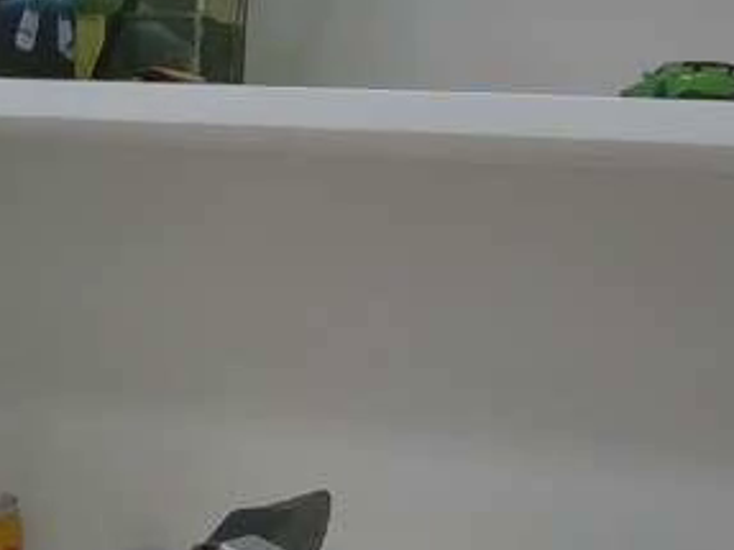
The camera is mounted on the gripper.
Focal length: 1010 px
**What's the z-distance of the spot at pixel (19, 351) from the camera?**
80.2 centimeters

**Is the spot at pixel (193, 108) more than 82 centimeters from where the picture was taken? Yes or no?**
no

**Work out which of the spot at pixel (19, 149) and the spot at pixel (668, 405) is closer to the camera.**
the spot at pixel (668, 405)

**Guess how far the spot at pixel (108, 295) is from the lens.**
77.1 centimeters

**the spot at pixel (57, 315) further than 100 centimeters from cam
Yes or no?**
no

